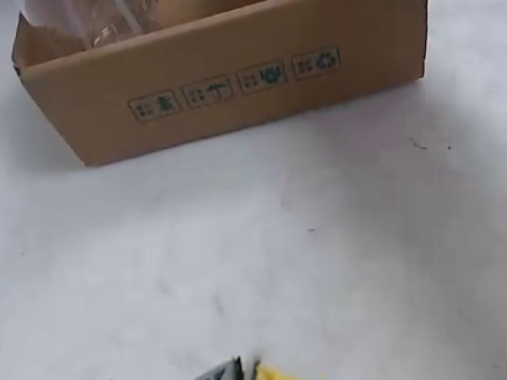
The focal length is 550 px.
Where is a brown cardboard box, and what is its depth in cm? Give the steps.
Location: (233, 76)
Endpoints: (15, 69), (424, 69)
Apparent size = 424 - 15 = 409 px
Real size ≈ 18.4 cm
Distance from the camera = focal length * real size / apparent size = 550 * 18.4 / 409 = 24.7 cm
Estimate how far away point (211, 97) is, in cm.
26.1
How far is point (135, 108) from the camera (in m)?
0.26
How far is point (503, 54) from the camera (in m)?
0.25
